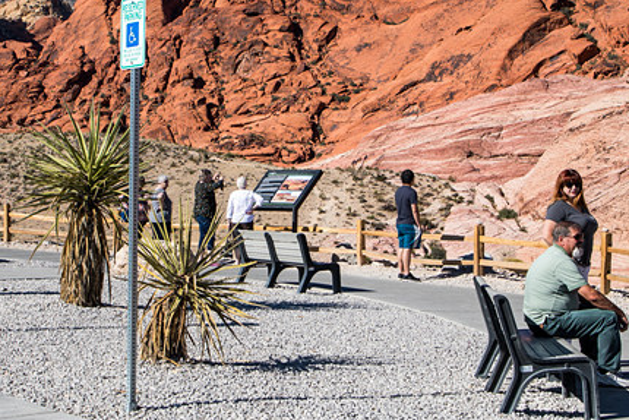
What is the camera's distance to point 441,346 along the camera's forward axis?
10.9 meters

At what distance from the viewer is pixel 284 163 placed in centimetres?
6479

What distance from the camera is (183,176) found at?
161 ft

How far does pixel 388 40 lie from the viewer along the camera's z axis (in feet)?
252

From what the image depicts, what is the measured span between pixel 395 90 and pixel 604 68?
658 inches

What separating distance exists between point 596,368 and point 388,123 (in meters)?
51.0

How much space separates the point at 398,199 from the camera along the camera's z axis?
17.2 m

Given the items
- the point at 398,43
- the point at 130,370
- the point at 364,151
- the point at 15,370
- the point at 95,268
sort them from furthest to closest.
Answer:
the point at 398,43
the point at 364,151
the point at 95,268
the point at 15,370
the point at 130,370

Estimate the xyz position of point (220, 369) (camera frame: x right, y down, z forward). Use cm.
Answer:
(-86, 145, 902)

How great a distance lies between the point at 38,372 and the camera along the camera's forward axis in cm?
865

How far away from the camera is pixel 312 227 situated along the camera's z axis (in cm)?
2425

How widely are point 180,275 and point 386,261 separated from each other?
12.5m

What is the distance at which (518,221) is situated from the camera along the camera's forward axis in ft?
83.8

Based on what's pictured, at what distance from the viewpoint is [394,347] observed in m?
10.6

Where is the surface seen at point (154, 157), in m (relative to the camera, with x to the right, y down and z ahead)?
(-8.76, -2.88, 53.50)

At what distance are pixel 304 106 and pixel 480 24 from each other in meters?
16.4

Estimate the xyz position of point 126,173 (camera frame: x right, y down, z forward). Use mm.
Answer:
(-2433, -472, 12644)

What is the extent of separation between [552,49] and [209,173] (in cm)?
4381

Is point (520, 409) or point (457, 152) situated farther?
point (457, 152)

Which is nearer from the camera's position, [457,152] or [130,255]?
[130,255]

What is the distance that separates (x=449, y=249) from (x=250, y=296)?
1108cm

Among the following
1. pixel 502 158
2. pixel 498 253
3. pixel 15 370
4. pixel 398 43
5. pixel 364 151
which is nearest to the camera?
pixel 15 370

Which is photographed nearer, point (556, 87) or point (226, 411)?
point (226, 411)
